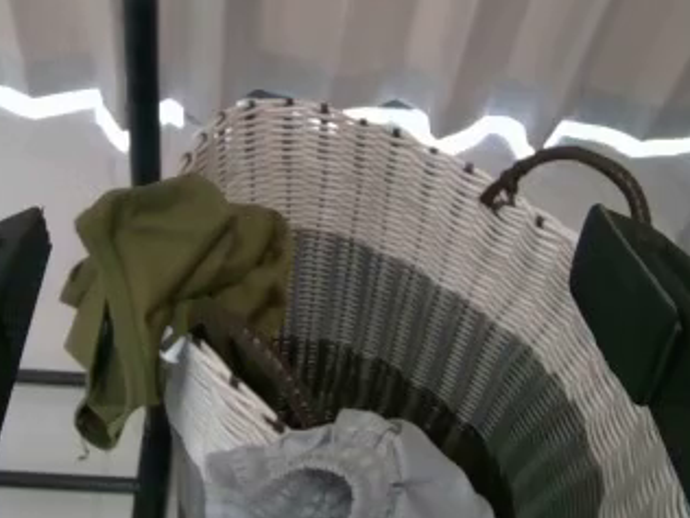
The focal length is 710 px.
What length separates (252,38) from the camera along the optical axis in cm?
120.2

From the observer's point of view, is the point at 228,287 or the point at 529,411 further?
the point at 529,411

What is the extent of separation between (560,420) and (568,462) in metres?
0.035

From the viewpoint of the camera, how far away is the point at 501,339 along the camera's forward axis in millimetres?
669

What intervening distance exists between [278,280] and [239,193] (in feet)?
0.728

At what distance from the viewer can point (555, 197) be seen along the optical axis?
1.307m

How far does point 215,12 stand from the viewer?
43.95 inches

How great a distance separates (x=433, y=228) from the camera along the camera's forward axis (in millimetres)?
667

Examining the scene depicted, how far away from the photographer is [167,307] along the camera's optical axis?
400 mm

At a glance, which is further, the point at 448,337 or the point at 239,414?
the point at 448,337

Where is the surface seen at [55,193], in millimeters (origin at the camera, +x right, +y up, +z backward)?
(-476, 108, -1098)

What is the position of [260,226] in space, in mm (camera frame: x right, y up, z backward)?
(-56, 22, -453)

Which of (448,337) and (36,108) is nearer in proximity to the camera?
(448,337)

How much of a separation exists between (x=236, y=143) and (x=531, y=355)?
326 millimetres

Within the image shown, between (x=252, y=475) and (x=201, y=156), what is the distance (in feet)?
0.967

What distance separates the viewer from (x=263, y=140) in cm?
66.4

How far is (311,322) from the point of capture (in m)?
0.807

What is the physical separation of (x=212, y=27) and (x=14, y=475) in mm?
752

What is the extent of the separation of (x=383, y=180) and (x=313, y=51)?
0.643 metres

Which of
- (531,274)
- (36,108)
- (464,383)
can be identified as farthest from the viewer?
(36,108)

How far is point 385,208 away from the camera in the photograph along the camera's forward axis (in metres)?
0.688

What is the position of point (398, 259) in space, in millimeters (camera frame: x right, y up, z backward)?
(51, 1, -716)

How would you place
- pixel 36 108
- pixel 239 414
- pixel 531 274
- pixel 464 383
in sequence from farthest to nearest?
pixel 36 108, pixel 464 383, pixel 531 274, pixel 239 414
